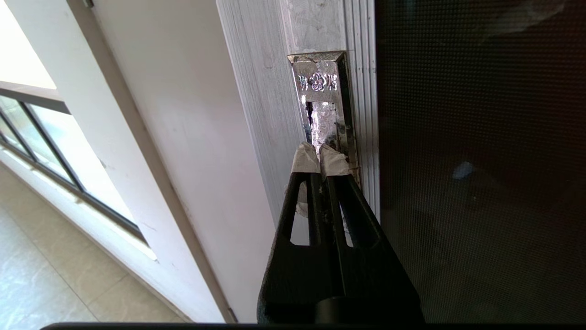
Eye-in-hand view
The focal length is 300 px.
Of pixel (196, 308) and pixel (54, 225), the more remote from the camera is pixel (54, 225).
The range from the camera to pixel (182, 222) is 0.88 metres.
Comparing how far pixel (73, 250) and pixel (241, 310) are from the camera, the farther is pixel (73, 250).
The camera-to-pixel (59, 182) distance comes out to 2.16 metres.
